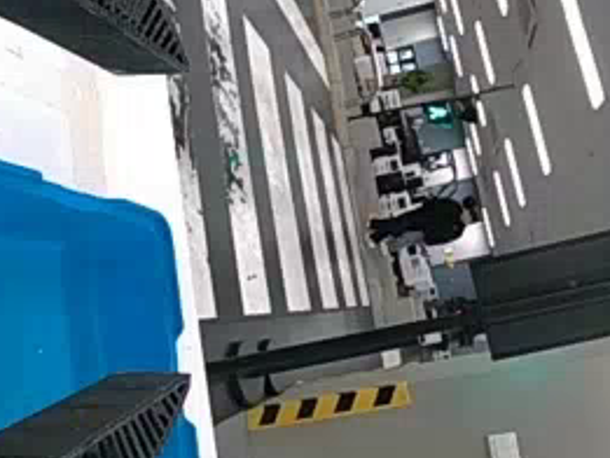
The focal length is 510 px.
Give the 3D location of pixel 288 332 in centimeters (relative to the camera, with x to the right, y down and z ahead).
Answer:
(-9.4, 68.1, 338.4)

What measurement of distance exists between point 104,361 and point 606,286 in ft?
4.87

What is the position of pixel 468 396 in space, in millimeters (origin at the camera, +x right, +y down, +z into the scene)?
(741, 759, 2226)

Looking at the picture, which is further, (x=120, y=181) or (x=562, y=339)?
(x=562, y=339)

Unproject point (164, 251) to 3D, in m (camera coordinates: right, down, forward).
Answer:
(-0.134, 0.021, 0.519)

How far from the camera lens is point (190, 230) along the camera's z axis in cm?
239.6

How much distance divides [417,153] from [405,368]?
5317mm

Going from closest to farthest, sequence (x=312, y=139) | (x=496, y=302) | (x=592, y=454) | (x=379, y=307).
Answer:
1. (x=496, y=302)
2. (x=592, y=454)
3. (x=312, y=139)
4. (x=379, y=307)

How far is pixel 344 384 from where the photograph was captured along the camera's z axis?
2.57m

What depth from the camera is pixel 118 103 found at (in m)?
0.63

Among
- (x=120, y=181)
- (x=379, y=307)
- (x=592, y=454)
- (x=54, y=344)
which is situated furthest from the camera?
(x=379, y=307)

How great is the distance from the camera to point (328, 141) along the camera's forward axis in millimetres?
6073

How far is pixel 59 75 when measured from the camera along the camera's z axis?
54.2 centimetres

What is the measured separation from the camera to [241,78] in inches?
137.61

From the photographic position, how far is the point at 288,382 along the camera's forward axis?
3126 mm

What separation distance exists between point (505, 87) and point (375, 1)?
2593mm

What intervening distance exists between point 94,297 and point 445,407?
6.798ft

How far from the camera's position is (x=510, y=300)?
157.6 centimetres

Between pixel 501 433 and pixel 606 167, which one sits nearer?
pixel 501 433

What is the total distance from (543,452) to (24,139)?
2.33 m

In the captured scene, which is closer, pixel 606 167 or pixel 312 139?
pixel 606 167

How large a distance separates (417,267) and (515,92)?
4.02 metres

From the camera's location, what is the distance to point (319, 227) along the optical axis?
4.72 meters
